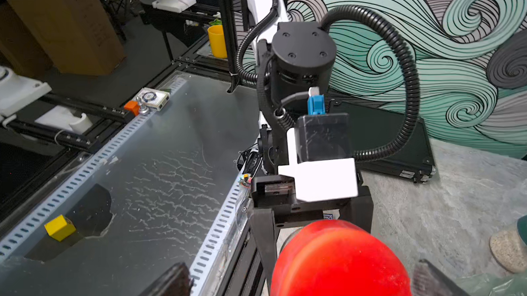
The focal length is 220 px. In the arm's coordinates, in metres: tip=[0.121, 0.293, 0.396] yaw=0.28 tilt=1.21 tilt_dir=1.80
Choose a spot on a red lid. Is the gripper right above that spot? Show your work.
Red lid: pixel (342, 280)
Going straight down, the gripper lands at: (297, 272)
Gap right in the image ≈ 0.019 m
Gap up in the image ≈ -0.002 m
Image right, in the arm's axes = (cos(yaw), sin(yaw)) = (cos(0.28), sin(0.28)) = (0.961, 0.276)
Image up, in the arm's axes = (-sin(yaw), cos(yaw)) = (-0.276, 0.961)
Move = gap right × image right + gap up × image up = 0.019 × (0.961, 0.276) + (-0.002) × (-0.276, 0.961) = (0.019, 0.003) m
Goal = tip + move = (0.121, 0.293) + (0.019, 0.003) = (0.140, 0.296) m
Length of the move = √(0.019² + 0.003²) = 0.019 m
Lined up (within 0.02 m)? 0.019 < 0.02, so yes
